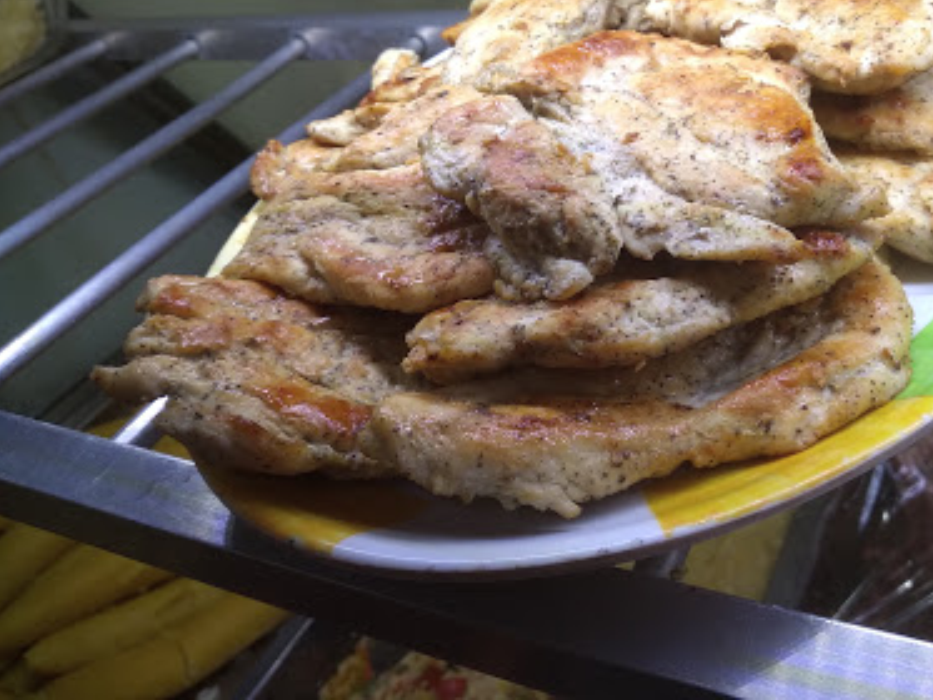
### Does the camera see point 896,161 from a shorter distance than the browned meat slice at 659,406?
no

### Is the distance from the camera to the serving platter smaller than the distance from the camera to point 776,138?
yes

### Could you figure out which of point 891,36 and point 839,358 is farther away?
point 891,36

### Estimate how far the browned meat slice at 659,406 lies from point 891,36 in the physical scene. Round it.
16 cm

